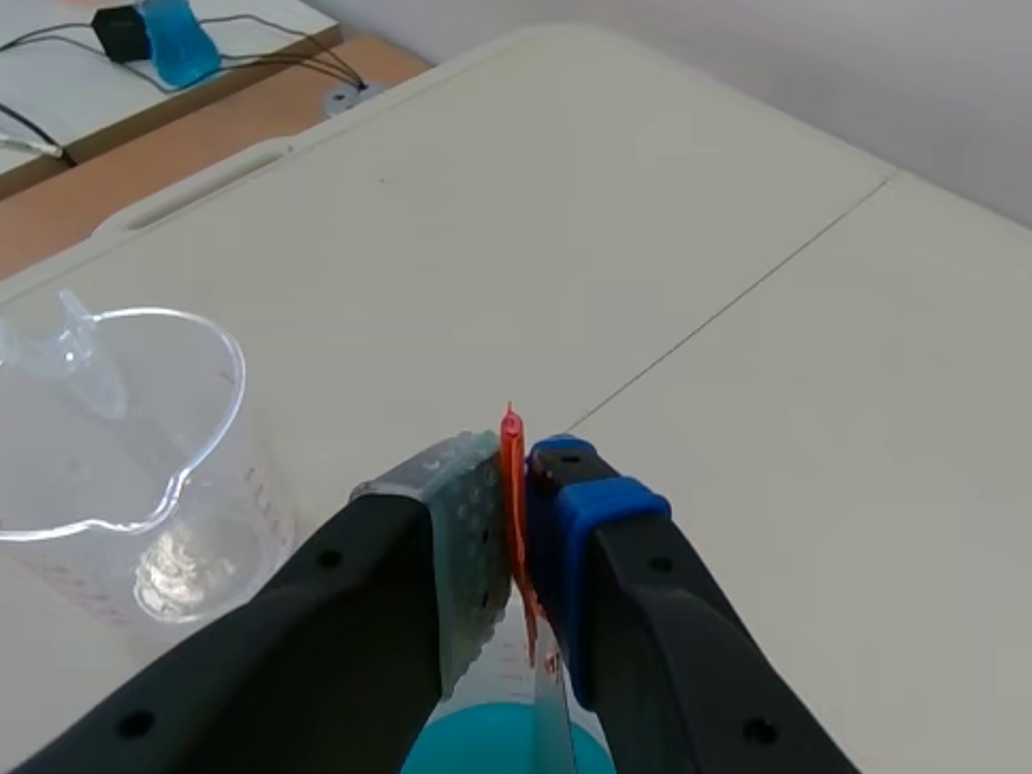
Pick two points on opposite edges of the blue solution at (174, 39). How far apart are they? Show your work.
Actual size: about 5.7 cm
Edge pixels: (153, 50), (200, 26)
Apparent size = sqrt((200 - 153)^2 + (50 - 26)^2) = 53 px
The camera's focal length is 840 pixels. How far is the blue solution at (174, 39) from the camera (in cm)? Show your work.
Distance = focal length * actual size / apparent size = 840 * 5.7 / 53 = 90.3 cm
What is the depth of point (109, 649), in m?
0.304
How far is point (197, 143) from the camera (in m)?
0.868
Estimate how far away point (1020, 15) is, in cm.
49.0
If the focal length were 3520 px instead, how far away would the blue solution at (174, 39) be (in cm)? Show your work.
Distance = focal length * actual size / apparent size = 3520 * 5.7 / 53 = 378.6 cm
